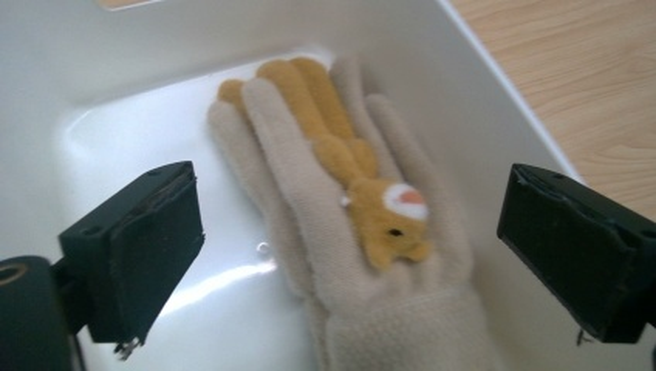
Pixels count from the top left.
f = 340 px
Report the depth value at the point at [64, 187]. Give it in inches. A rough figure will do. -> 7 in
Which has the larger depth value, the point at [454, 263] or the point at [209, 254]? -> the point at [209, 254]
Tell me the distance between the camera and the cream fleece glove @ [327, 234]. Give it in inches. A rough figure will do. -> 6 in
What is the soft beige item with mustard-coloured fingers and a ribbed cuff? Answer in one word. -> Gloves
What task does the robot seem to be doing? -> It seems to be picking up or putting down something soft and knitted in a white container.
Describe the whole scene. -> A white plastic bin sits on a light wood-grain surface, and fuzzy beige gloves with some mustard-coloured fingers and a small animal figure lie inside it. Two dark gripper fingers reach in from the left and right sides of the view, with the gloves between them.
